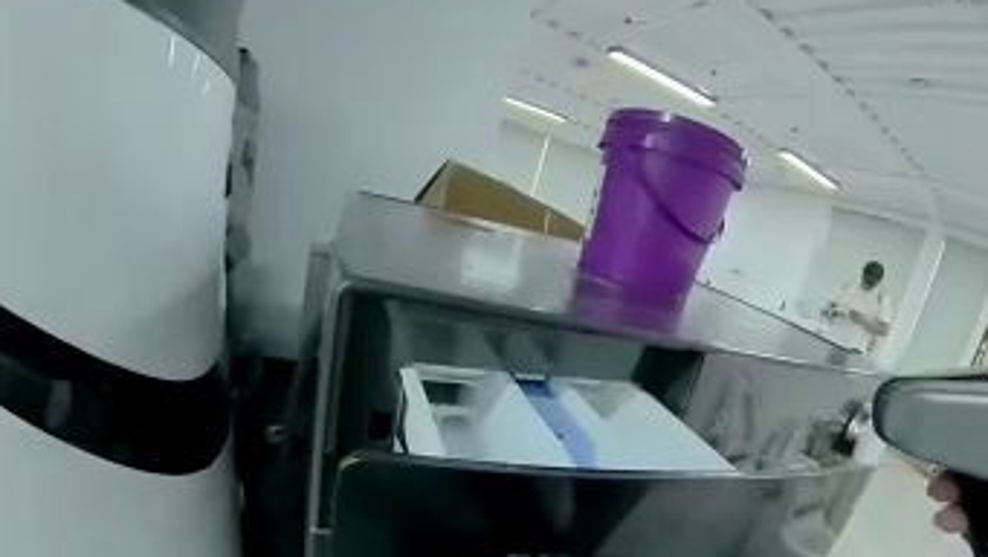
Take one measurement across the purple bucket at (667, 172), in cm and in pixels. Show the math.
Physical size ≈ 13.6 cm
Edges: (600, 189), (721, 229)
Size in pixels = √((721 − 600)² + (229 − 189)²) = 127 px
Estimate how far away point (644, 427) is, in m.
0.215
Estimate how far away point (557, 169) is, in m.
6.886
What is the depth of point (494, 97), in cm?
155.6
